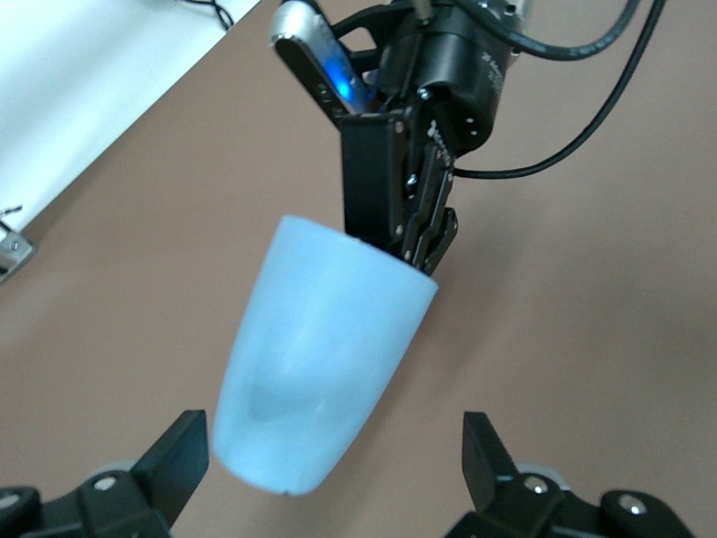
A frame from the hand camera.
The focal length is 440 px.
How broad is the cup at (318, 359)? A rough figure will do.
About 8cm across.

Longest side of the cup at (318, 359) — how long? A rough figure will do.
Roughly 13cm at its longest.

